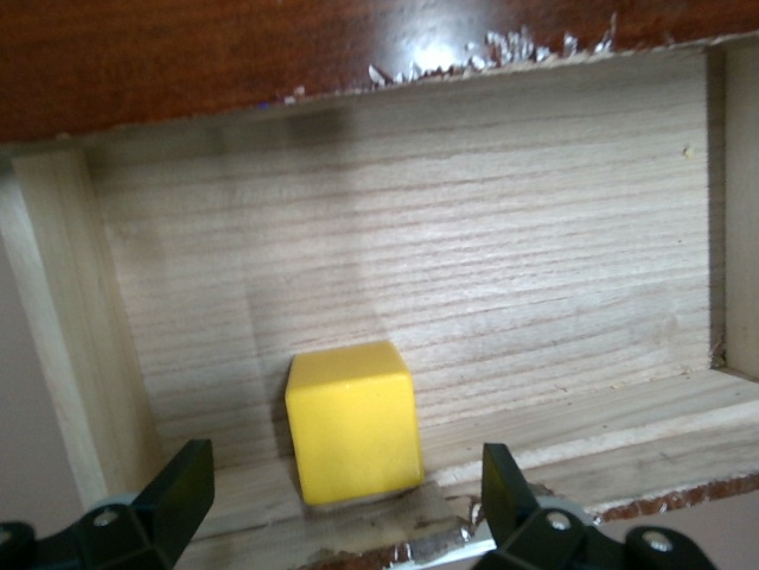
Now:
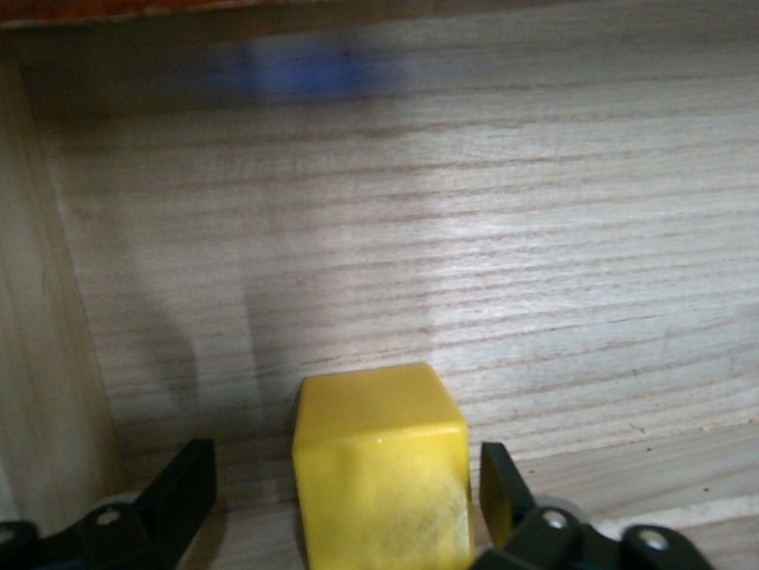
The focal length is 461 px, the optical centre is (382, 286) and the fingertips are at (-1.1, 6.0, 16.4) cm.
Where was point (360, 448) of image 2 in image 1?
[333, 393]
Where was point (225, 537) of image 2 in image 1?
[237, 481]
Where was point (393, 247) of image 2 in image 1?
[358, 251]
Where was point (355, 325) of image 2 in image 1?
[331, 313]
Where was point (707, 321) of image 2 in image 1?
[608, 300]
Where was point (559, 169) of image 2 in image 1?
[481, 187]
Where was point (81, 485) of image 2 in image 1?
[126, 439]
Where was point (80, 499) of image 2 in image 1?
[126, 450]
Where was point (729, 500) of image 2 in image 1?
[620, 432]
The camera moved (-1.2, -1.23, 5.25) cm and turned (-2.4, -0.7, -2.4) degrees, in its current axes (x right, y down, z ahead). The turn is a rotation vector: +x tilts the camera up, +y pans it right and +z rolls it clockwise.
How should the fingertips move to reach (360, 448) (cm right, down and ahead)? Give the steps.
Same point in image 1: (333, 393)
Lens distortion: small
Corrected for the turn = (333, 393) rotated by (2.4, 0.7, 2.4) degrees = (335, 371)
Shift in y = 371 - 448 = -77 px
Pixels from centre = 371 - 286 = 85 px
Depth = (focal length × move down - pixels from centre × move ahead) / shift = (461 × (-1.23) - 85 × 5.25) / (-77) = (-567.03 - 446.25) / (-77) = -1013.28 / (-77) = 13.2 cm
Right of the camera = (x - centre x) × depth / focal length = (360 - 382) × 13.2 / 461 = -0.6 cm
Down from the camera = (y - centre y) × depth / focal length = (448 - 286) × 13.2 / 461 = 4.6 cm
Offset = (right, down, depth) - fingertips = (-0.6, 4.6, 13.2) - (-1.1, 6.0, 16.4) = (0.5, -1.4, -3.2) cm
Would the fingertips close on that exact spot? maybe
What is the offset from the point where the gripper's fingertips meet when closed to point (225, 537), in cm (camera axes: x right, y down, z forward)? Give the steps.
Same point in image 1: (237, 481)
Lens distortion: small
Corrected for the turn = (237, 481) rotated by (2.4, 0.7, 2.4) degrees = (238, 452)
Shift in y = 452 - 537 = -85 px
Pixels from centre = 452 - 286 = 166 px
Depth = (focal length × move down - pixels from centre × move ahead) / shift = (461 × (-1.23) - 166 × 5.25) / (-85) = (-567.03 - 871.5) / (-85) = -1438.53 / (-85) = 16.9 cm
Right of the camera = (x - centre x) × depth / focal length = (225 - 382) × 16.9 / 461 = -5.8 cm
Down from the camera = (y - centre y) × depth / focal length = (537 - 286) × 16.9 / 461 = 9.2 cm
Offset = (right, down, depth) - fingertips = (-5.8, 9.2, 16.9) - (-1.1, 6.0, 16.4) = (-4.7, 3.2, 0.5) cm
Would the fingertips close on that exact spot? no
